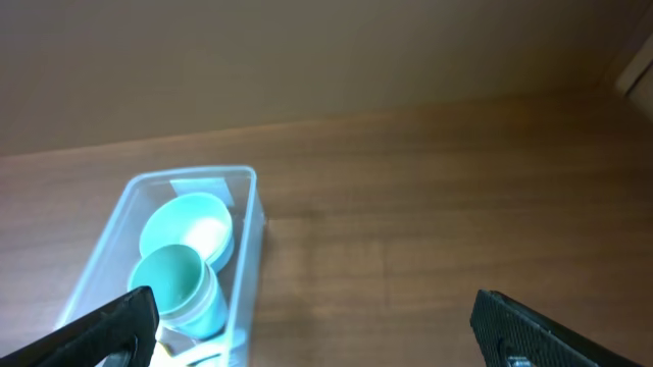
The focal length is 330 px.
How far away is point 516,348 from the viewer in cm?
7.7

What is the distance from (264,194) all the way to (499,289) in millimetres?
362

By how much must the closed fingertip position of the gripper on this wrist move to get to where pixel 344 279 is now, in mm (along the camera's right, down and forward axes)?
(28, 94, 342)

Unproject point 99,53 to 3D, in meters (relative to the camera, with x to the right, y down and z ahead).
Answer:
(-0.366, -0.211, 0.536)

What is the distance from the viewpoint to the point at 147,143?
2.181 ft

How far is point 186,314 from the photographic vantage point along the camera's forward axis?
0.325m

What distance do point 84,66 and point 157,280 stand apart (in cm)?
42.6

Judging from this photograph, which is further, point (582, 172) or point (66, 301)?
point (582, 172)

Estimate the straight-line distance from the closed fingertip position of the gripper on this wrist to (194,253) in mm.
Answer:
291

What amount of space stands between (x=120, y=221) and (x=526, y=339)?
465mm

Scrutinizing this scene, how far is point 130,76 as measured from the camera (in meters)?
0.571

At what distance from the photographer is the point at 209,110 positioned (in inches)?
24.94

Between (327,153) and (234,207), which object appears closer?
(234,207)

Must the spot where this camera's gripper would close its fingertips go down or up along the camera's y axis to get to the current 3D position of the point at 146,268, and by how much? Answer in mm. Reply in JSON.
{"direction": "down", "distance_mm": 55}

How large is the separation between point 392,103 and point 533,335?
608 mm

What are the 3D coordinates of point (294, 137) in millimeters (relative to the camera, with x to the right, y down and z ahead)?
(-55, -86, 629)

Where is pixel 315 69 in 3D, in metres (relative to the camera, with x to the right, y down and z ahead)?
(-0.014, -0.196, 0.578)

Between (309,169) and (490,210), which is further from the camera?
(309,169)

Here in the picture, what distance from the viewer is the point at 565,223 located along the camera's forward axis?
1.487 ft

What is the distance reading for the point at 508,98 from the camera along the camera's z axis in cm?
63.4

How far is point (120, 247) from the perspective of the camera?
0.418m

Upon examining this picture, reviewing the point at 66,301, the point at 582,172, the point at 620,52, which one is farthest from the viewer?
the point at 620,52

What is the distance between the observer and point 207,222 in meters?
0.489

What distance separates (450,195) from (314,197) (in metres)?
0.209

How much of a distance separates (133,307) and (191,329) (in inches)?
12.33

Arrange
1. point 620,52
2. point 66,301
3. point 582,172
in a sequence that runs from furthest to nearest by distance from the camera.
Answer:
point 620,52 > point 582,172 > point 66,301

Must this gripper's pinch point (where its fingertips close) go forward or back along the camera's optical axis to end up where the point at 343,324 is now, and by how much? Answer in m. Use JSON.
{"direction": "forward", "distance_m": 0.306}
